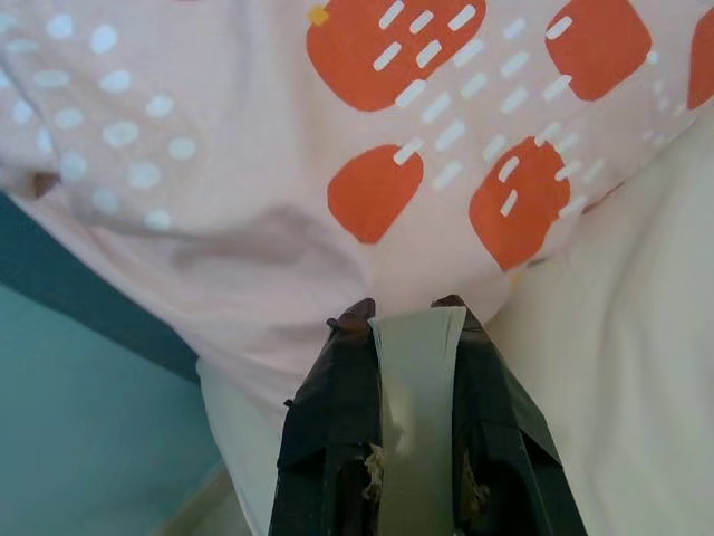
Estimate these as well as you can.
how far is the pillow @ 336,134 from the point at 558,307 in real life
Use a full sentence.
Going straight from the point at 558,307 to the pillow @ 336,134 covers 0.165 m.

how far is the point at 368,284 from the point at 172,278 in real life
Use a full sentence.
Going straight from the point at 172,278 to the point at 368,284 covers 0.088 m.

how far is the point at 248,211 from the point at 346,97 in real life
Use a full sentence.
Going straight from the point at 346,97 to the point at 248,211 covers 0.064 m.

